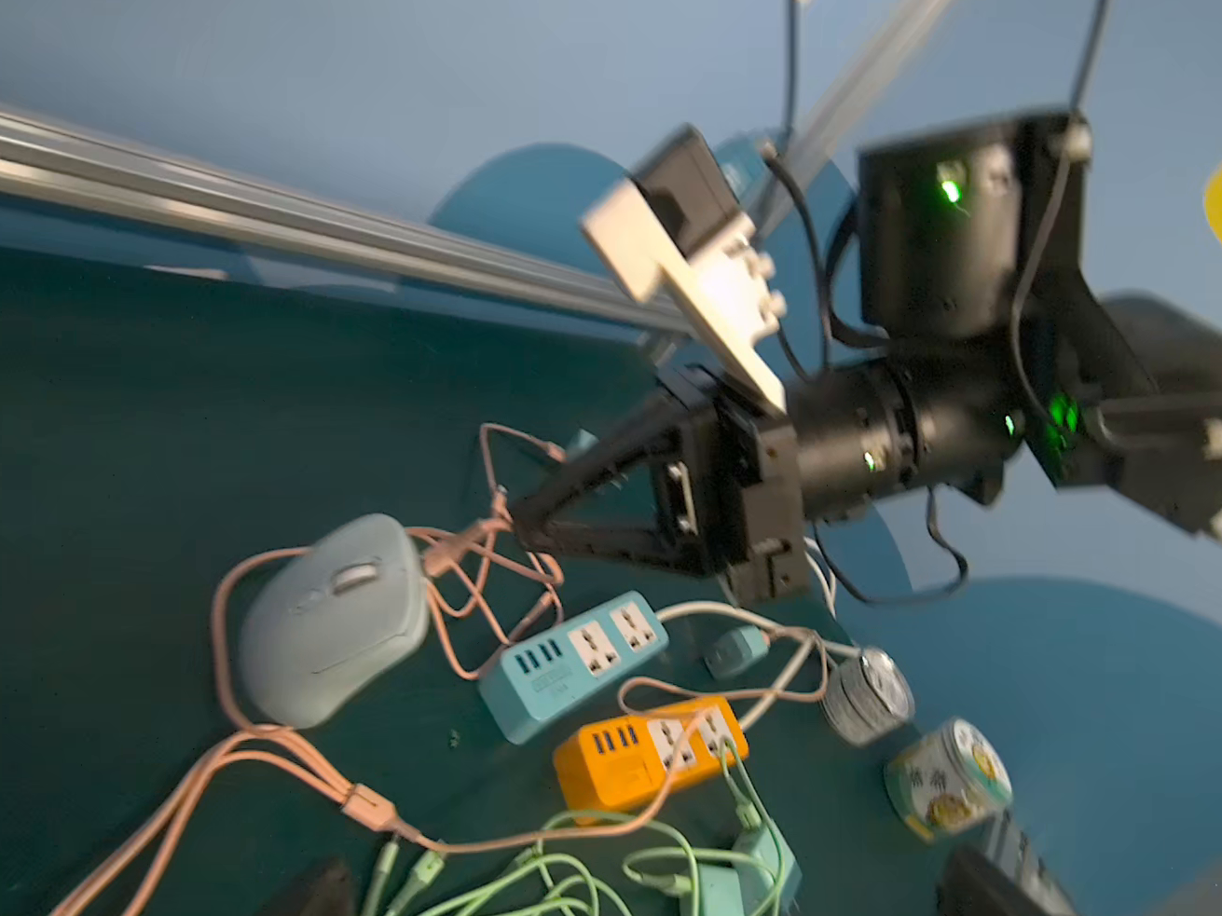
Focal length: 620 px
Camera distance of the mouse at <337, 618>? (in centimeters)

Roughly 25 centimeters.

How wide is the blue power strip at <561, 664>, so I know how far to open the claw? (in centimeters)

My estimate is 5 centimeters.

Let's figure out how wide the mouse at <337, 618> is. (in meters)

0.06 meters wide.

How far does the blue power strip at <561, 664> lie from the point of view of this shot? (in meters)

The blue power strip at <561, 664> sits about 0.41 meters away.

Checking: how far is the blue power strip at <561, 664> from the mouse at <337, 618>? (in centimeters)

The distance is about 18 centimeters.

